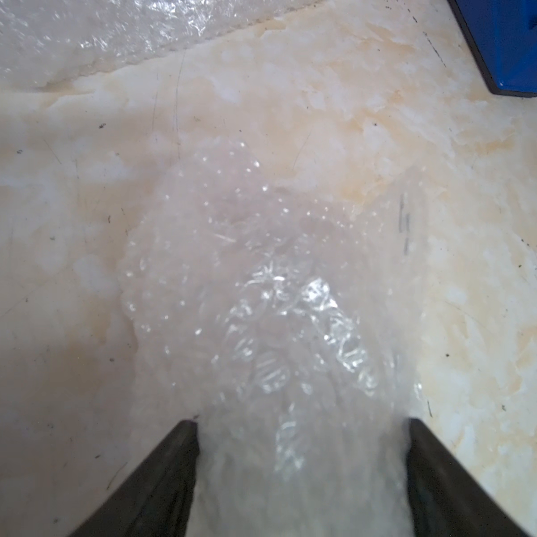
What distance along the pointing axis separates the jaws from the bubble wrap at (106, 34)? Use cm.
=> 14.0
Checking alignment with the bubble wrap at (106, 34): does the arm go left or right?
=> left
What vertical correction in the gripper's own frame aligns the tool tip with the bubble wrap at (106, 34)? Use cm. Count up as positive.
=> 12.0
